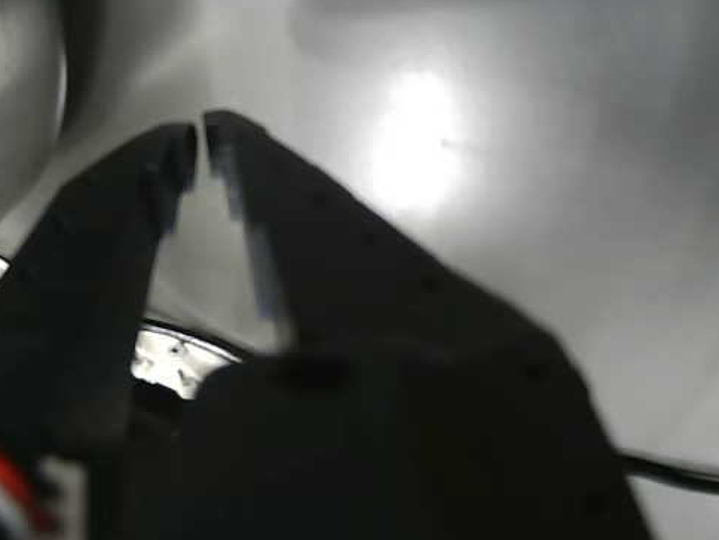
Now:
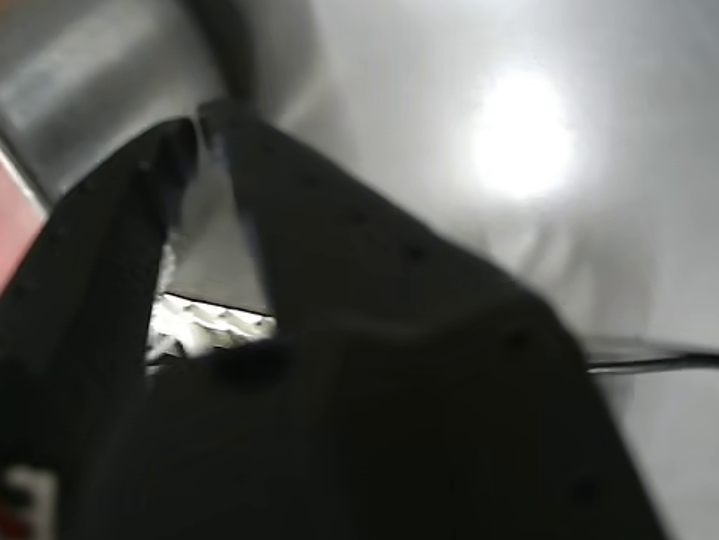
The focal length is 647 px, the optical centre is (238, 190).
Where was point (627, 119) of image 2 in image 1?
[604, 173]
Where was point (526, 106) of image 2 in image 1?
[467, 124]
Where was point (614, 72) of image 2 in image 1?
[604, 106]
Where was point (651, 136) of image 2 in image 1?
[630, 201]
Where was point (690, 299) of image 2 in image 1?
[620, 397]
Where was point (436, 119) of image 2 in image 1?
[335, 116]
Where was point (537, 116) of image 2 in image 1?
[478, 141]
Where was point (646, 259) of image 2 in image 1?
[579, 344]
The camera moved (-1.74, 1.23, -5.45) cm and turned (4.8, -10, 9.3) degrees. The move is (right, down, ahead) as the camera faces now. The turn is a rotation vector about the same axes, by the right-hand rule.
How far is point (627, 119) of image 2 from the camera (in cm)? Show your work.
In image 1: (604, 173)
Lens distortion: too large to triangulate
Depth by eye ~ 15.9 cm
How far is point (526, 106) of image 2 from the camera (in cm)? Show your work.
In image 1: (467, 124)
Lens distortion: too large to triangulate
Depth by eye ~ 17.8 cm
